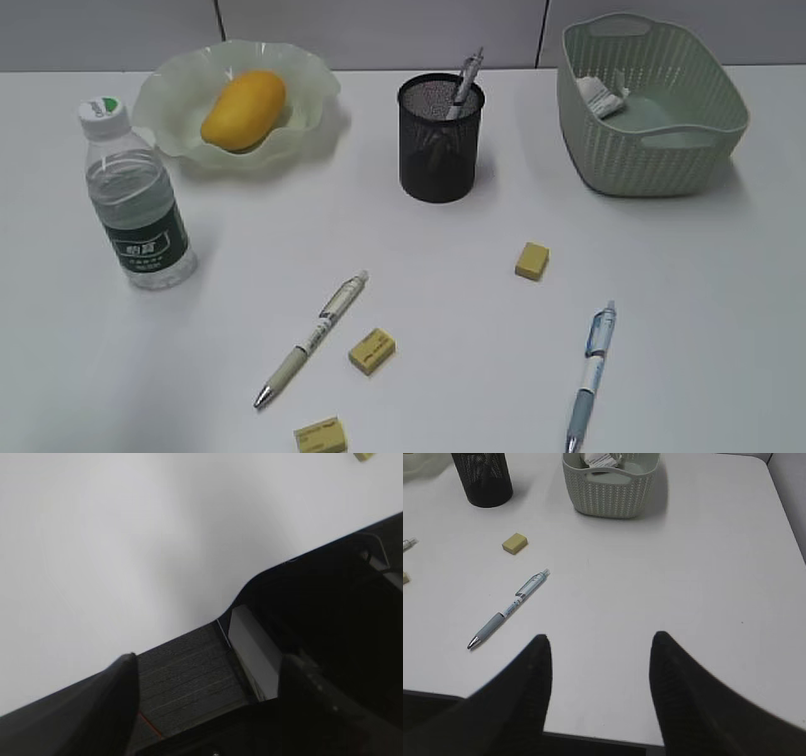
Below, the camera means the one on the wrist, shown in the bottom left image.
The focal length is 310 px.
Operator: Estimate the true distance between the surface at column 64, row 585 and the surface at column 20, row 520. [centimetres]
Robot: 6.1 cm
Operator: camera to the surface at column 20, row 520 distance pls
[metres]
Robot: 0.253 m
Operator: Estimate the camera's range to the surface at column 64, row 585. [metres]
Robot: 0.267 m
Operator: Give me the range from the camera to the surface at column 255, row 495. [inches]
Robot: 9.9 in
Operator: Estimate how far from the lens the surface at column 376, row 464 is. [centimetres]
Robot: 25.0 cm
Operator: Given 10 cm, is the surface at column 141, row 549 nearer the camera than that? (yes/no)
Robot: No
